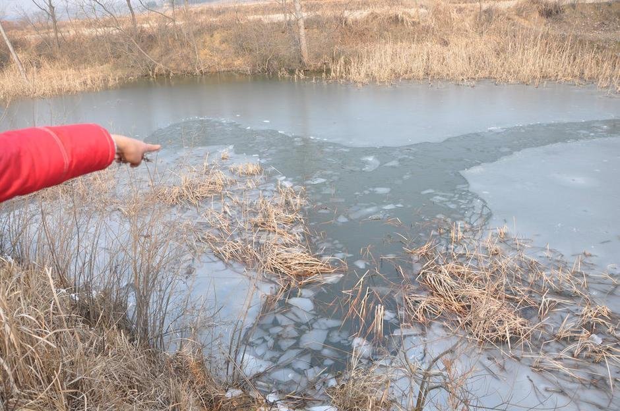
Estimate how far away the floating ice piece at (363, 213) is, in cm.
480.1
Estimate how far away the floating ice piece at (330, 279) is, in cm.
376.0
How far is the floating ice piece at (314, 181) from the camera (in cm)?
570.3
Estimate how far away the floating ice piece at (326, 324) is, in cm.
325.0
